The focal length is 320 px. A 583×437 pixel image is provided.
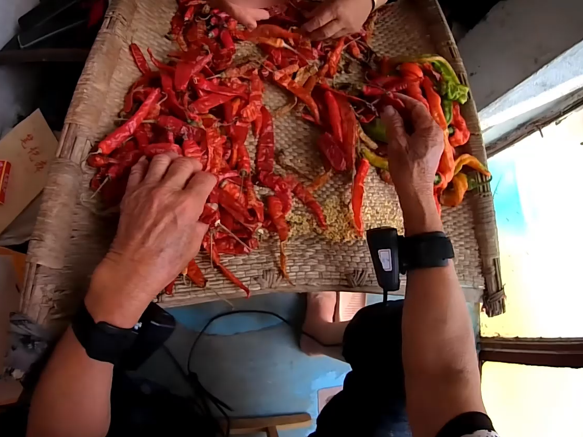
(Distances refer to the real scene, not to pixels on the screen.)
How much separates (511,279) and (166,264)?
3.227 feet

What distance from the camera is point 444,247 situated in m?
0.300

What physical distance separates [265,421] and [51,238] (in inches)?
25.19

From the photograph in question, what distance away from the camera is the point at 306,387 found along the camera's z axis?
28.54 inches

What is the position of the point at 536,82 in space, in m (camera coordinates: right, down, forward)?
(0.608, -0.353, 0.568)

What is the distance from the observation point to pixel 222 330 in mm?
699

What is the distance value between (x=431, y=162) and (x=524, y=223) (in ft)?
2.428

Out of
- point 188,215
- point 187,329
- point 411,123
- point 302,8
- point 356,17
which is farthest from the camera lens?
point 187,329

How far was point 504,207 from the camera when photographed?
2.904 ft

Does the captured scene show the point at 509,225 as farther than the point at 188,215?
Yes

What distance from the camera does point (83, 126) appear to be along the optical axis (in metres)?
0.275

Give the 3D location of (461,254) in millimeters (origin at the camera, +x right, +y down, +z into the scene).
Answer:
(280, 54, 471)

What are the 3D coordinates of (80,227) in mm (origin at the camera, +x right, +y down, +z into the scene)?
(-217, 6, 278)

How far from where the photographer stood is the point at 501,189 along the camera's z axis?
89.1 centimetres

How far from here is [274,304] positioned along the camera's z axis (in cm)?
75.4

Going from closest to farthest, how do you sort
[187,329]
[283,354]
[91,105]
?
[91,105] < [187,329] < [283,354]

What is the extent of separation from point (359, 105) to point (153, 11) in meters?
0.348

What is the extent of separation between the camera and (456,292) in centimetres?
29.9

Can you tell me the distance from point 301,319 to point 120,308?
22.79 inches

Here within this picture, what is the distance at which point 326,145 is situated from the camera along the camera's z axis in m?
0.429

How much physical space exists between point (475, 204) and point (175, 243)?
46.1 cm

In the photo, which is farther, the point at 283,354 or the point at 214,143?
the point at 283,354

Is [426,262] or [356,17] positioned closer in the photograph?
[426,262]
